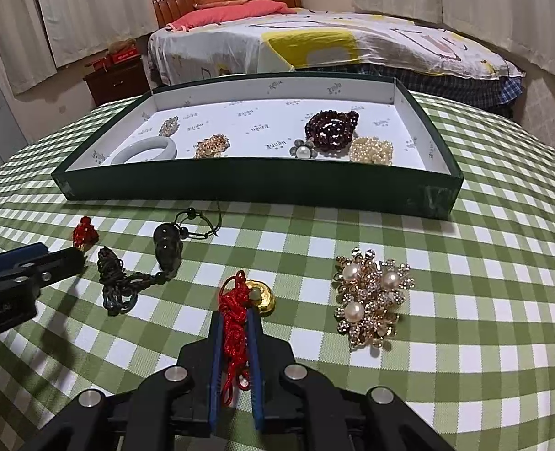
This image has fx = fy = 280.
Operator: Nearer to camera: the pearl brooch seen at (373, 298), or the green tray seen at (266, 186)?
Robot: The pearl brooch.
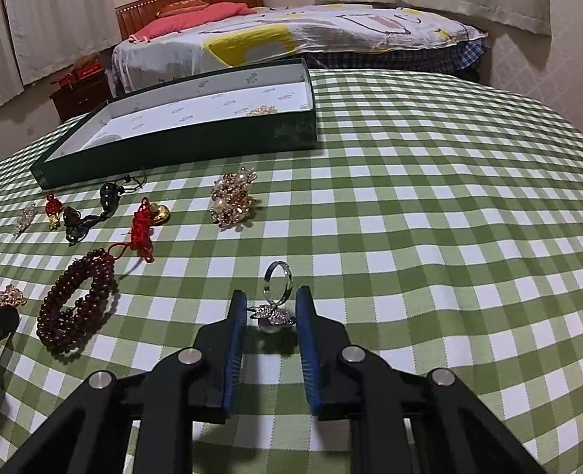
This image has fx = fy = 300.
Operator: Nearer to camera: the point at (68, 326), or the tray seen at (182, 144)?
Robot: The point at (68, 326).
